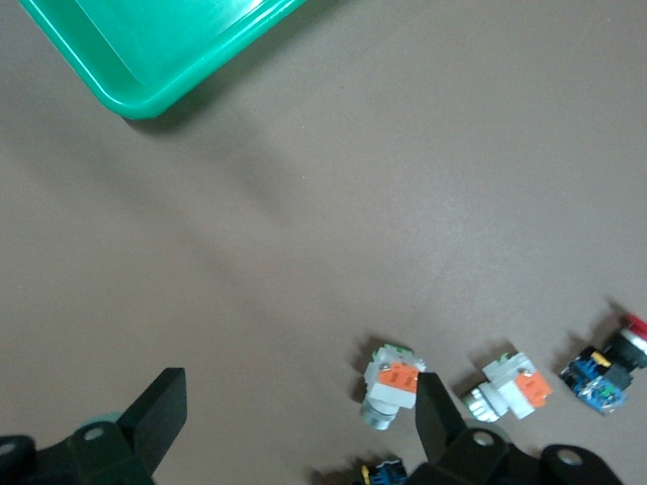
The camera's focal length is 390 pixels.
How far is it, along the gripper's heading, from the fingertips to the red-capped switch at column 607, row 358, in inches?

Approximately 5.6 in.

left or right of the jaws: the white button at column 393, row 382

It's right for the white button at column 393, row 382.

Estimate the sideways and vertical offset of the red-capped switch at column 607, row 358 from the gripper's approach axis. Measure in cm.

You'd move 23.2 cm right and 3.9 cm down.

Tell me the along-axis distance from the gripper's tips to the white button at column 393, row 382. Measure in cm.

Around 12.7 cm forward.

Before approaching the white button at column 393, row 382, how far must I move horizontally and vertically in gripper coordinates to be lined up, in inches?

Go 2.4 in right and 2.0 in down.

